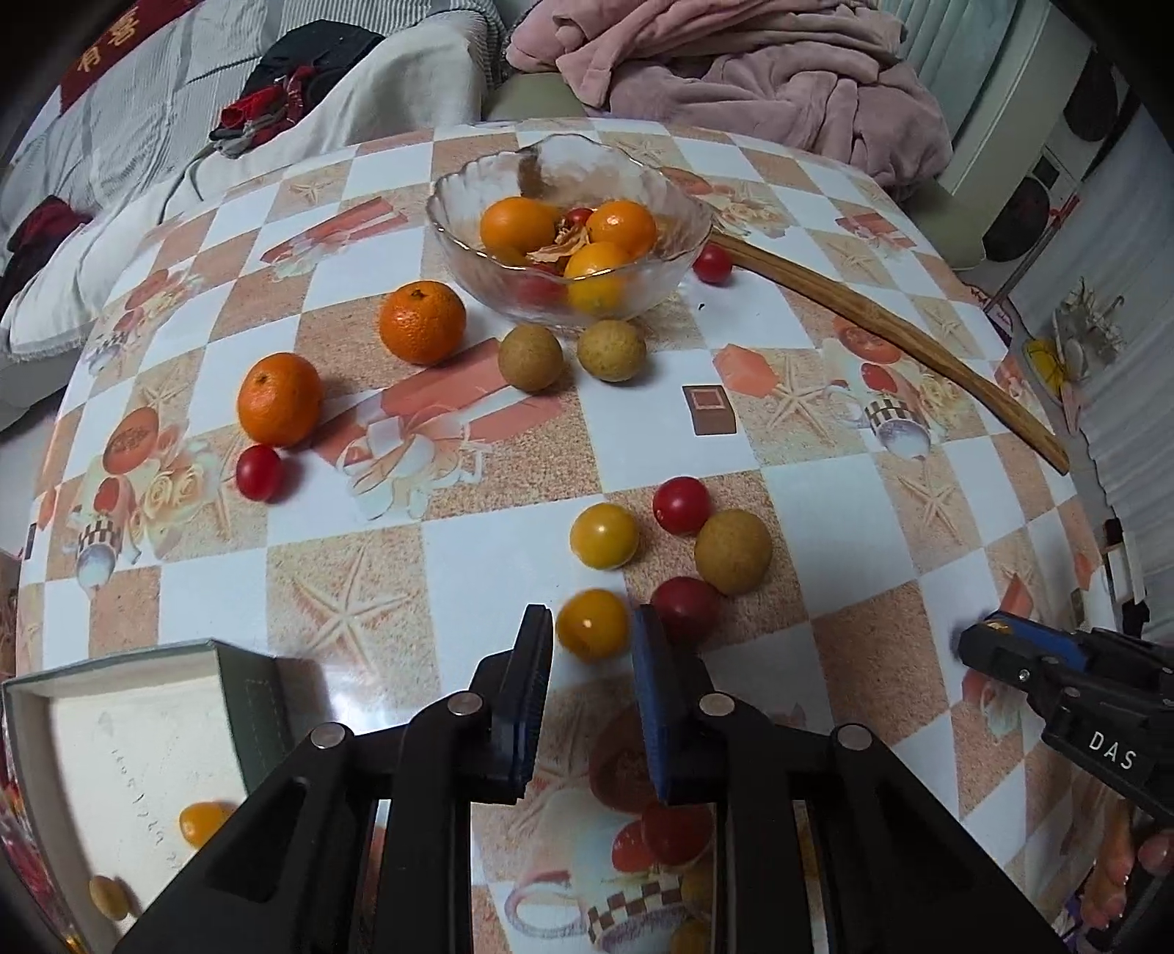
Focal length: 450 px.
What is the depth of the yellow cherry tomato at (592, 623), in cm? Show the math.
True span ≈ 2.3 cm
Endpoints: (592, 588), (592, 663)
Span in the image = 663 - 588 = 75 px
Depth = focal length × true span / span in the image = 450 × 2.3 / 75 = 13.8 cm
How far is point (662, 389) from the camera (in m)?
0.186
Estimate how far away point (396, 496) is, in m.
0.155
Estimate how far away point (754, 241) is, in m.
0.248
